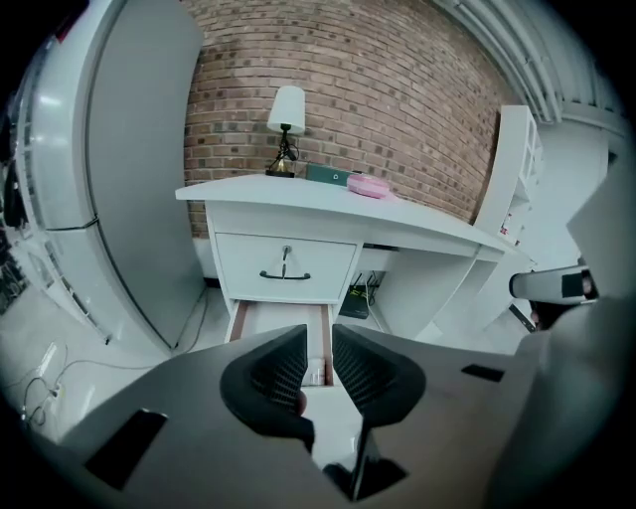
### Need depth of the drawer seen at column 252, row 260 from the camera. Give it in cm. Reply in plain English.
From where the picture was taken, the drawer seen at column 252, row 260 is about 33.2 cm away.

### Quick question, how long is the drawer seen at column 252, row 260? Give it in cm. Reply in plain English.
The longest visible dimension of the drawer seen at column 252, row 260 is 31.9 cm.

